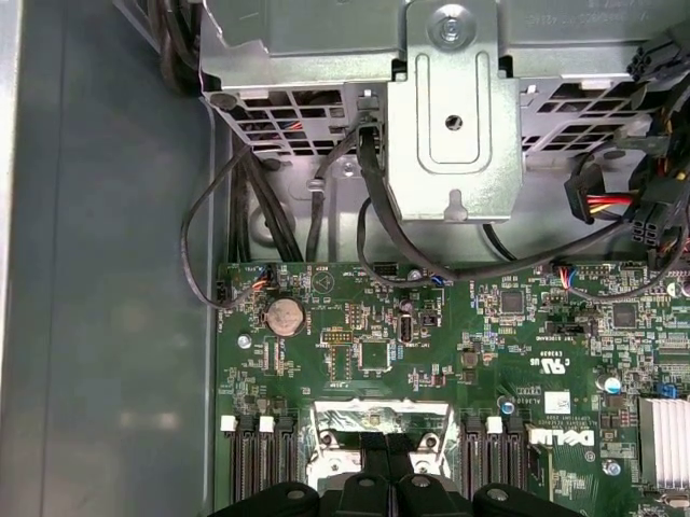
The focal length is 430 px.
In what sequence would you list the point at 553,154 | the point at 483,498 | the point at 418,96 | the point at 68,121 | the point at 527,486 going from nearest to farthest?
1. the point at 483,498
2. the point at 68,121
3. the point at 418,96
4. the point at 527,486
5. the point at 553,154

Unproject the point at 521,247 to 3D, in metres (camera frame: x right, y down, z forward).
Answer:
(0.101, -0.010, 0.243)

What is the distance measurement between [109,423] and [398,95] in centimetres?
15.6

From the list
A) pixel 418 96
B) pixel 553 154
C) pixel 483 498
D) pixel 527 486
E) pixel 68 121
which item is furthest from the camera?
pixel 553 154

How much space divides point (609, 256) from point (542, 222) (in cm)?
4.1

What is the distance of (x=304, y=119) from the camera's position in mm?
197

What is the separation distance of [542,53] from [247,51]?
0.112m

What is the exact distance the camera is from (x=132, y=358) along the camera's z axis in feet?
0.527

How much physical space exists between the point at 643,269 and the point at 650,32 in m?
0.122

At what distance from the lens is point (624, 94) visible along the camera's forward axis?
0.554ft

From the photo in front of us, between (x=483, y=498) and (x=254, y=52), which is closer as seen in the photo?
(x=483, y=498)

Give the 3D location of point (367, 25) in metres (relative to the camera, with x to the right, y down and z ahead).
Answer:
(0.008, -0.091, 0.160)

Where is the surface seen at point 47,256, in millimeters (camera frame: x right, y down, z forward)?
(-82, -2, 116)

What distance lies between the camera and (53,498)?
4.73 inches

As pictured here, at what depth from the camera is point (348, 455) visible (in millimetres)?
218

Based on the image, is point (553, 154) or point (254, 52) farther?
point (553, 154)

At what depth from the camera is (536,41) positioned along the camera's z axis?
0.156m

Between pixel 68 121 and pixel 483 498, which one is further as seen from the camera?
pixel 68 121

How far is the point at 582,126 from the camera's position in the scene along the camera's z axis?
8.00 inches

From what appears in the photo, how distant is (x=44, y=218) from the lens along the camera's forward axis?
114 mm

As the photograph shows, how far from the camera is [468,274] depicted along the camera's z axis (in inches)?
8.63

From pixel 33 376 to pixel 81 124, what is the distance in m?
0.076

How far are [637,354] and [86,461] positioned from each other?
25.2 centimetres
